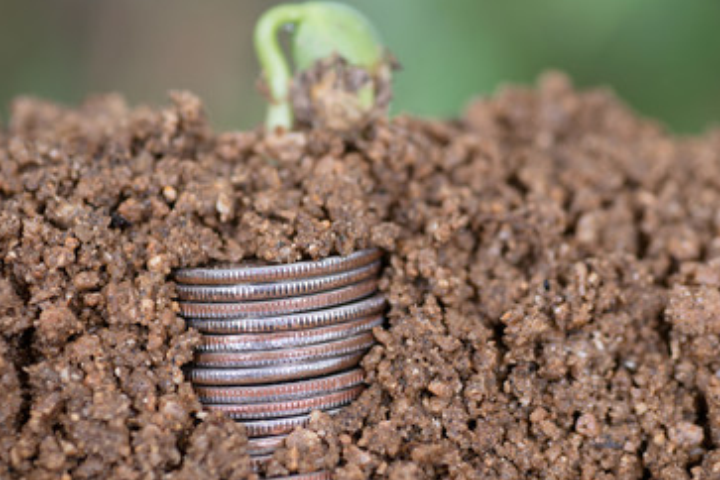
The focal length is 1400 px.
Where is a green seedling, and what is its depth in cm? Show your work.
Pixel: (322, 66)
Edges: (254, 28), (385, 102)
Size in pixels = √((385 − 254)² + (102 − 28)²) = 150 px
Physical size ≈ 1.9 cm
Depth = focal length × physical size ÷ size in pixels = 1400 × 1.9 ÷ 150 = 17.7 cm
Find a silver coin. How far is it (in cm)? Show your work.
Pixel: (276, 286)
Edges: (179, 296), (379, 270)
Size in pixels = √((379 − 179)² + (296 − 270)²) = 202 px
Physical size ≈ 2.2 cm
Depth = focal length × physical size ÷ size in pixels = 1400 × 2.2 ÷ 202 = 15.2 cm
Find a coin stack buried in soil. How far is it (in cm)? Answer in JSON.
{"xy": [282, 350], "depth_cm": 15.5}
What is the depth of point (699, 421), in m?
0.163
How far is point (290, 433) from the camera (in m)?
0.156
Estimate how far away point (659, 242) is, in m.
0.177
